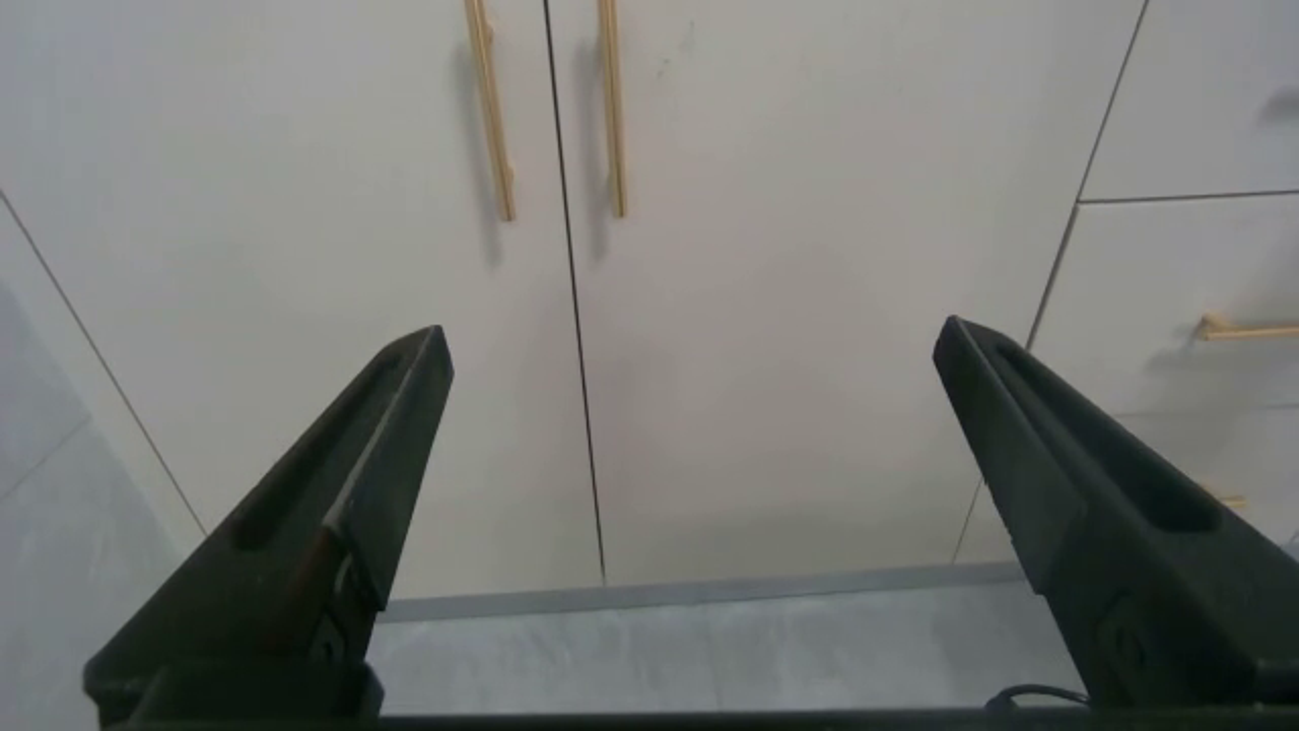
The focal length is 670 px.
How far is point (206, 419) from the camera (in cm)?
57.5
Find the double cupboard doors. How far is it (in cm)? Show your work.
Pixel: (812, 307)
Edges: (65, 298), (1040, 298)
Size in pixels = 1040 - 65 = 975 px
True size ≈ 78.7 cm
Depth = focal length × true size / size in pixels = 670 × 78.7 / 975 = 54.1 cm
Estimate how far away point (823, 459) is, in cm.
65.6
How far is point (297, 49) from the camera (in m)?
0.42
